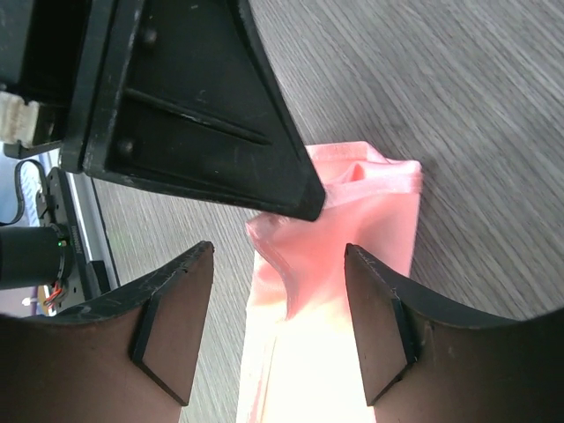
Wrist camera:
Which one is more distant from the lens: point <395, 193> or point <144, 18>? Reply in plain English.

It would be point <395, 193>.

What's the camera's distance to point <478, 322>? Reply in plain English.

It's 6.5 cm away.

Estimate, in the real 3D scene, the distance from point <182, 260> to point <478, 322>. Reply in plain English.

About 9.0 cm apart.

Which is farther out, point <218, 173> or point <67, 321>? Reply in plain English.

Point <218, 173>, I'd say.

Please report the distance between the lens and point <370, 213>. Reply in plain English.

I'd estimate 14.7 cm.

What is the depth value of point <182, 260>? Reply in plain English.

About 11.9 cm.

